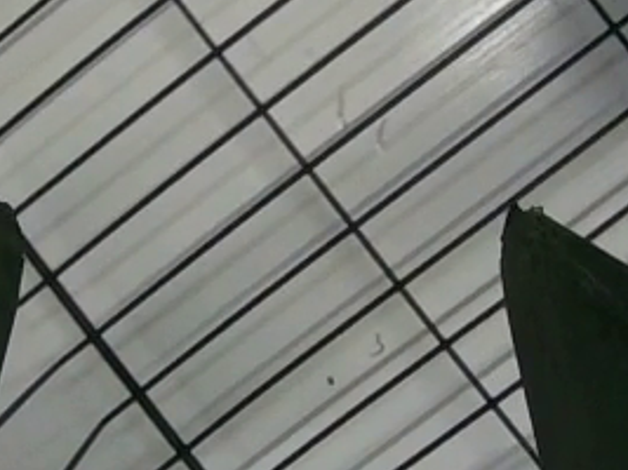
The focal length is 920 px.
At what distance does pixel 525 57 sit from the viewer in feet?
1.104

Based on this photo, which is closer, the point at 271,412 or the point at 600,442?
the point at 600,442

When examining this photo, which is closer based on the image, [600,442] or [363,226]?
[600,442]

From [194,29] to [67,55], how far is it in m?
0.049

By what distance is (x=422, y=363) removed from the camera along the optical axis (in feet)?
1.165

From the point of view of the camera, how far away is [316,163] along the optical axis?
0.342 m

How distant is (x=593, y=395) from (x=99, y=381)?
28.1 centimetres

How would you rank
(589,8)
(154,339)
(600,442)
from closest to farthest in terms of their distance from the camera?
(600,442) → (589,8) → (154,339)

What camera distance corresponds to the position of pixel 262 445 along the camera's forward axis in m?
0.364

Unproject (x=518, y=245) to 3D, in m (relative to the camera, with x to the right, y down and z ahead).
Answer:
(0.031, 0.001, 0.141)

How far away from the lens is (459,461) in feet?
1.190

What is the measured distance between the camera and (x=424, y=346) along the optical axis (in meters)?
0.356

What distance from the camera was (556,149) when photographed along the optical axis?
0.342m

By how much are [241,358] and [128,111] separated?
0.103 meters

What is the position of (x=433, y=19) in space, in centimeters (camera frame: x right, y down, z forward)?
(4.4, -8.0, 33.5)

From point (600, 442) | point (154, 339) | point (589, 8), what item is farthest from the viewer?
point (154, 339)

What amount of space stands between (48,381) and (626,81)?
0.808ft

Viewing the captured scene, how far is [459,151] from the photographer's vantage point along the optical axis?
342 mm

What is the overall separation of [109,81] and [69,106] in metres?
0.018

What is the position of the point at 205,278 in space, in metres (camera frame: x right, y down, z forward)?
(-0.041, 0.016, 0.354)

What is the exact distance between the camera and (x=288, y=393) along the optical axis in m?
0.360

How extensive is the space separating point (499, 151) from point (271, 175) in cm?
8.5
